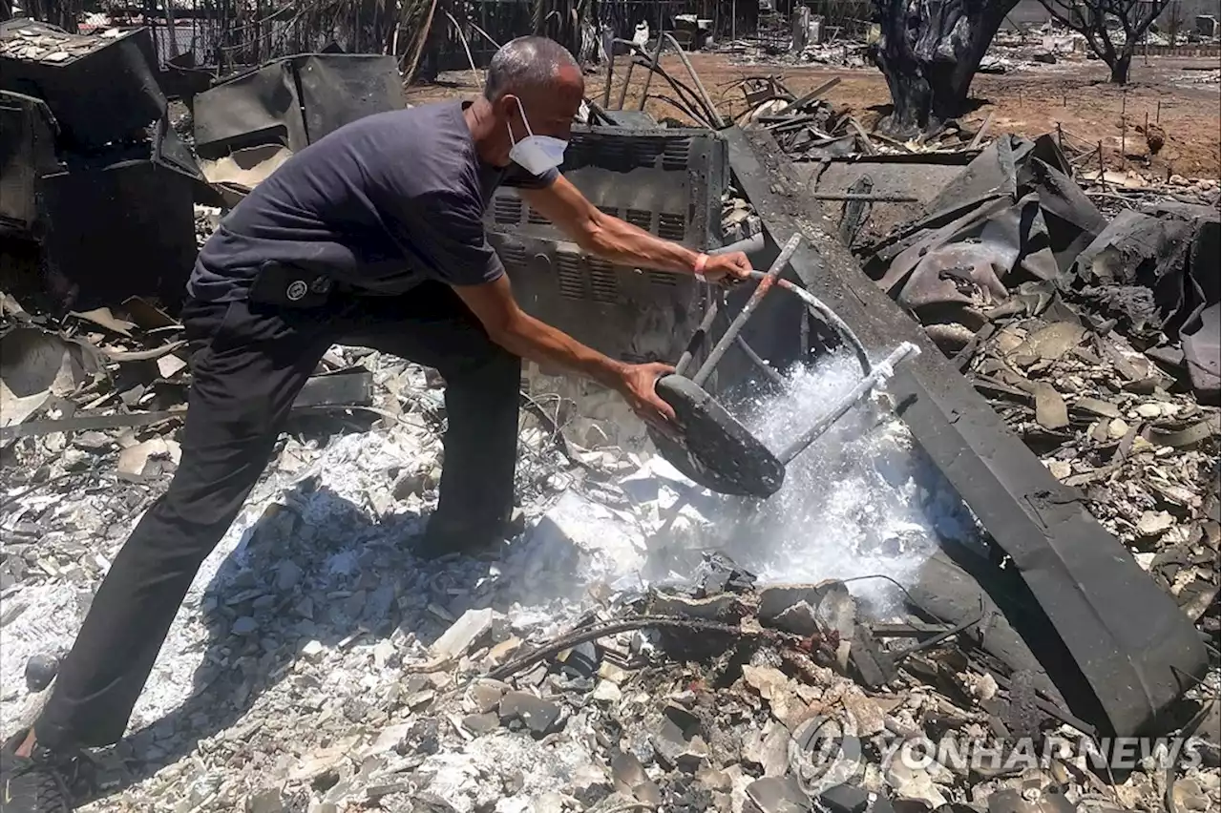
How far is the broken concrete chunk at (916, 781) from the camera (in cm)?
261.5
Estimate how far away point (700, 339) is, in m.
3.461
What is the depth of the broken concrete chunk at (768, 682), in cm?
286.5
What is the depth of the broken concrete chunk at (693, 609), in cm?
301.4
